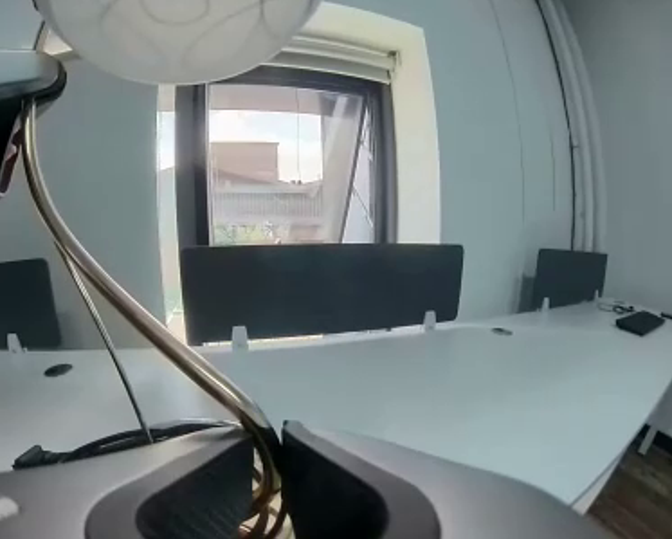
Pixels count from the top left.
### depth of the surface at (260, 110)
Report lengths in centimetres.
97 cm

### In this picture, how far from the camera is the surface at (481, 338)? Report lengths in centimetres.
76 cm

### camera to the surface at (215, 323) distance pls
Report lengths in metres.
0.59 m

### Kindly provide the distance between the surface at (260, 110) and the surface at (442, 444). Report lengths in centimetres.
115 cm

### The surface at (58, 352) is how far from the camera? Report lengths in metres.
0.45 m

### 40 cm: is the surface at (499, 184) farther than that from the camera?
yep

